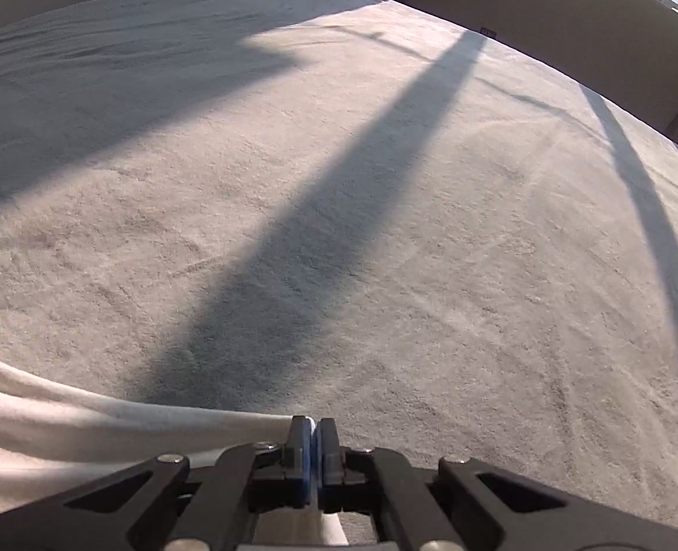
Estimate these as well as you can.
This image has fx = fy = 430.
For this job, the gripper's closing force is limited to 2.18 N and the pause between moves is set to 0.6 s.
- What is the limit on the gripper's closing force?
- 2.18 N
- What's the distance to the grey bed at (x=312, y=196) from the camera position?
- It's about 305 millimeters away.
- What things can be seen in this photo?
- A black gripper, a piece of white or cream cloth, and a wide grey-beige fabric-like surface with shadows across it.
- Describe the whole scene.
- A black two-fingered gripper reaches in from the bottom edge, with pale cloth at its fingers. Beyond it spreads a wide, soft-looking grey-beige surface with faint creases. Strong light casts long dark shadows across it.
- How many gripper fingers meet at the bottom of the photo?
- Two gripper fingers meet there.
